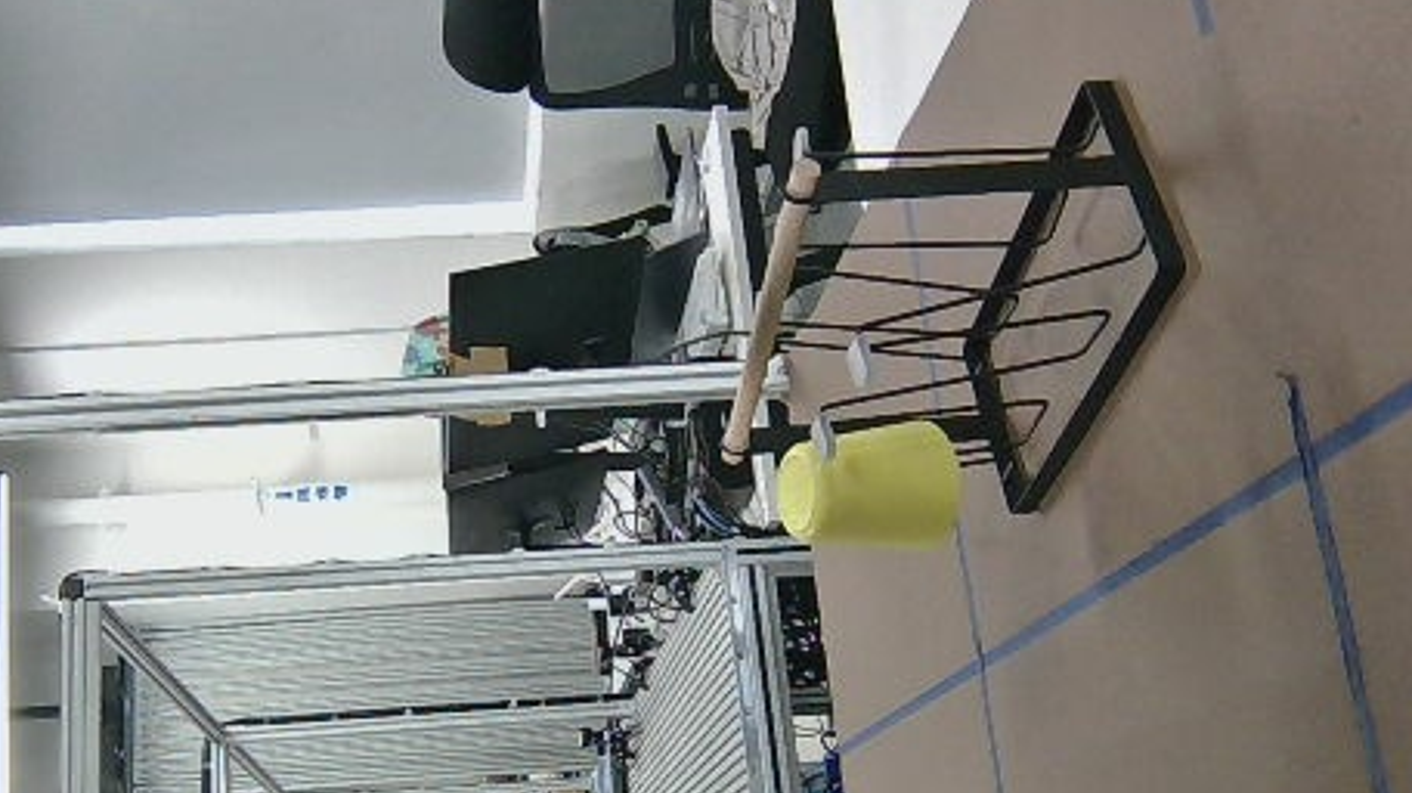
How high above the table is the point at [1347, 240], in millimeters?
0 mm
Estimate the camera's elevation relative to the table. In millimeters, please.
349 mm
